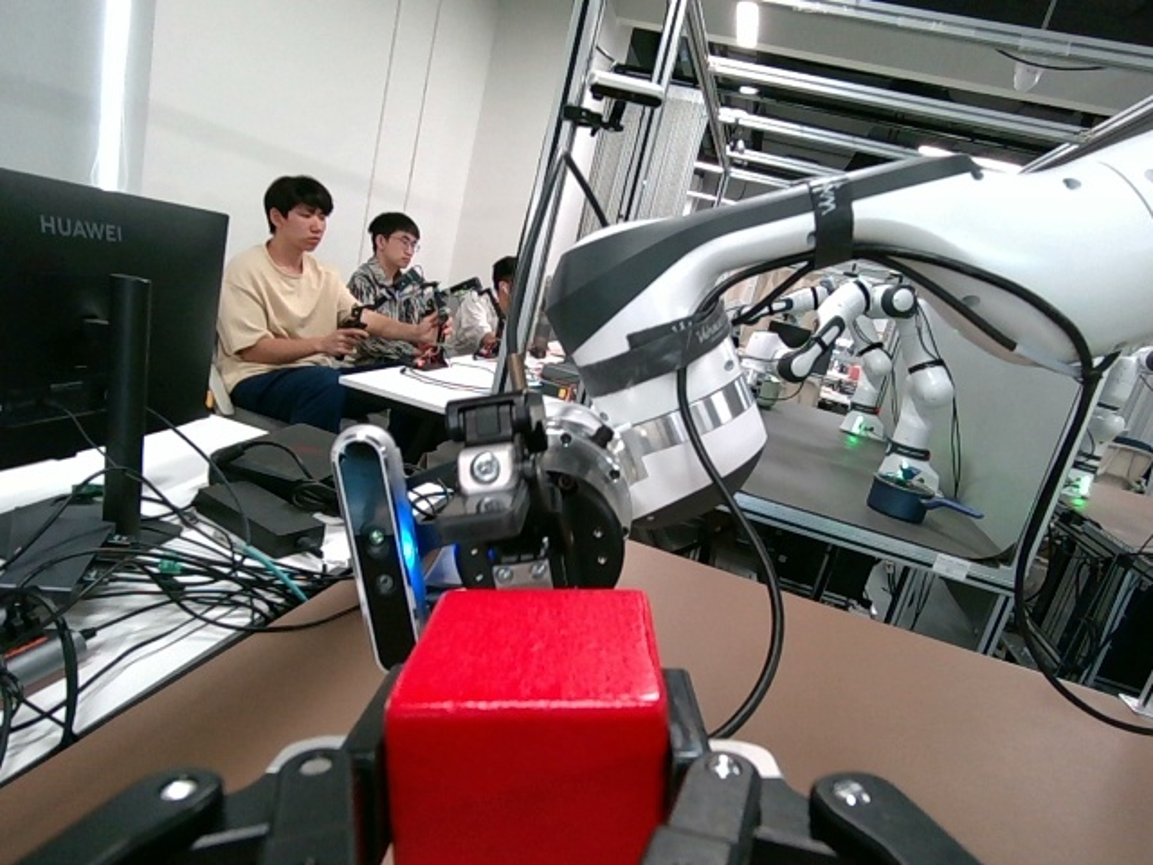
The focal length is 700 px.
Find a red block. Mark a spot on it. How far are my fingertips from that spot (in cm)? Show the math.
Where the fingertips would meet: pixel (538, 704), depth ≈ 16.4 cm
Red block: pixel (526, 712), depth ≈ 11.3 cm
Ahead = object depth - fingertip depth = 11.3 - 16.4 = -5.1 cm
Right of the fingertips ≈ 0.1 cm
Down from the fingertips ≈ -1.8 cm
Distance = sqrt(ahead^2 + right^2 + down^2) = sqrt((-5.1)^2 + 0.1^2 + (-1.8)^2) = 5.4 cm
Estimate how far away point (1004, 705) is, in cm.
101.5
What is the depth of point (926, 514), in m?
2.144
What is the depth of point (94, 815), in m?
0.101
